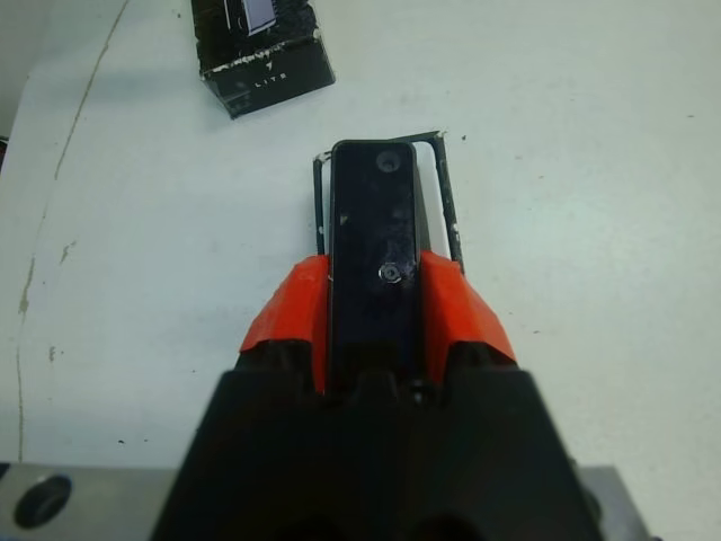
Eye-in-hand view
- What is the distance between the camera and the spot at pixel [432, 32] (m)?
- 0.156 metres from the camera.
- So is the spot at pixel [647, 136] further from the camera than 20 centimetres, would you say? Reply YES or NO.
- NO
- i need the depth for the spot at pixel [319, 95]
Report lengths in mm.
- The camera is 159 millimetres from the spot at pixel [319, 95].
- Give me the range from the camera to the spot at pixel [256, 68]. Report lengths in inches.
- Roughly 5.6 inches from the viewpoint.
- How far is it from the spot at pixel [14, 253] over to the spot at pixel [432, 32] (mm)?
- Close to 242 millimetres.
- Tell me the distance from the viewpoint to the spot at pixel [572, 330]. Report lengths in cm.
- Roughly 11.9 centimetres.
